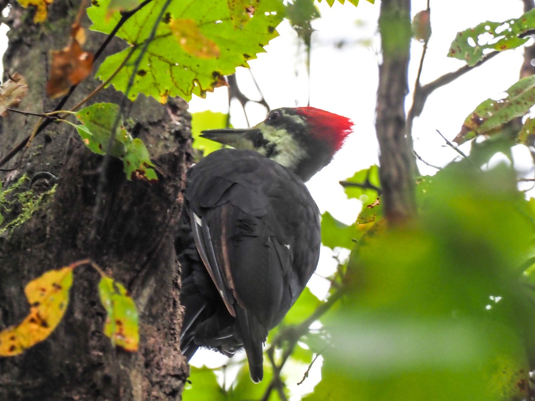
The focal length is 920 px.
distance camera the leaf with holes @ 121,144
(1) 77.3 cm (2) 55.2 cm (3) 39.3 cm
2
